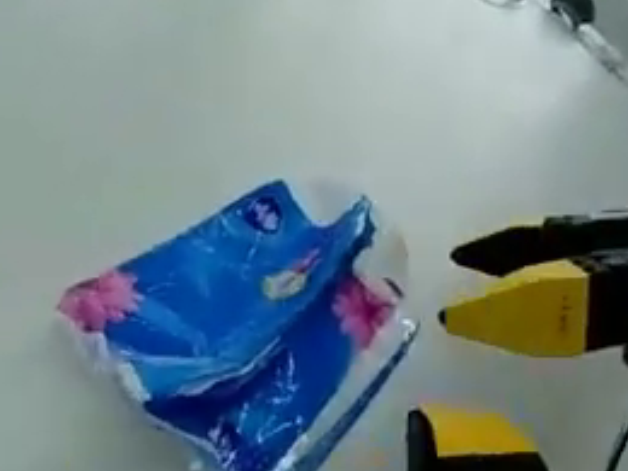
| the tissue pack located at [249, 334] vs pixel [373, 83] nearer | tissue pack located at [249, 334] |
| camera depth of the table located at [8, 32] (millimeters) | 259 |
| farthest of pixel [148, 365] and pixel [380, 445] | pixel [380, 445] |
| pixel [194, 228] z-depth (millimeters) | 217 |
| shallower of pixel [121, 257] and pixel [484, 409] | pixel [121, 257] |
